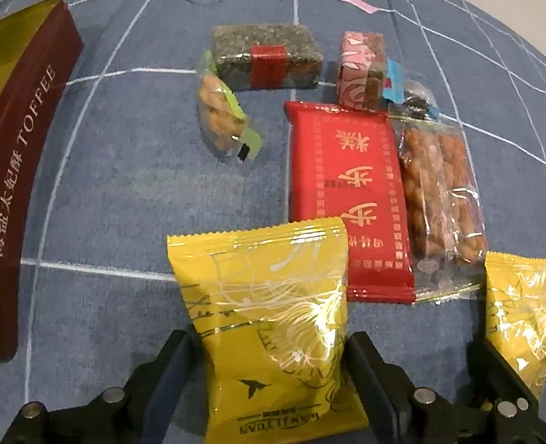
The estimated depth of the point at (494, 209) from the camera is 16.6 centimeters.
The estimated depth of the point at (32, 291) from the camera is 11.5 centimeters.
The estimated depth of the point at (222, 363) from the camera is 9.6 centimeters.
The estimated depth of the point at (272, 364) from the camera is 9.7 centimeters.
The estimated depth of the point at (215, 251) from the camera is 10.7 centimeters.
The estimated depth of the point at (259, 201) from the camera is 14.5 centimeters.
